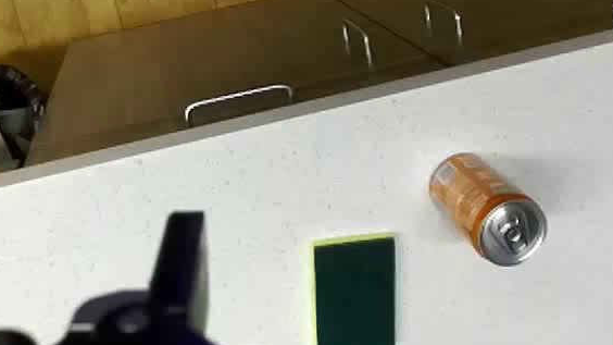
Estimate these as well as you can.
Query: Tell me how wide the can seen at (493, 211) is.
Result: About 53 mm
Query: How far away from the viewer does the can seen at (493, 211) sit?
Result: About 593 mm
